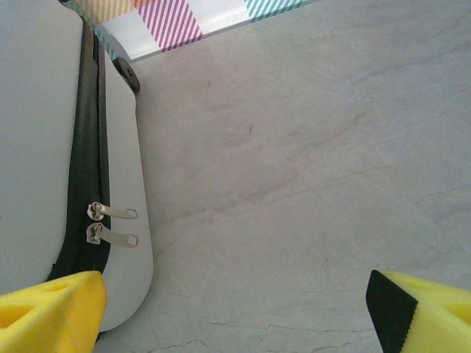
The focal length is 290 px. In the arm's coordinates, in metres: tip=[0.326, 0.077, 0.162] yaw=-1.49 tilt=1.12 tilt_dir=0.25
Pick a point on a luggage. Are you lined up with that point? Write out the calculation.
Luggage: pixel (74, 209)
Where the gripper would land if lowered vertically: (307, 342)
Gap right in the picture ≈ -0.127 m
Gap up in the picture ≈ 0.071 m
Picture right, in the arm's axes = (cos(yaw), sin(yaw)) = (cos(-1.49), sin(-1.49)) = (0.081, -0.997)
Picture up, in the arm's axes = (-sin(yaw), cos(yaw)) = (0.997, 0.081)
Move = gap right * picture right + gap up * picture up = -0.127 * (0.081, -0.997) + 0.071 * (0.997, 0.081) = (0.060, 0.132) m
New position = tip + move = (0.326, 0.077) + (0.060, 0.132) = (0.386, 0.209) m
Length of the move = sqrt(0.060^2 + 0.132^2) = 0.145 m
Lined up (within 0.02 m)? 0.145 >= 0.02, so no
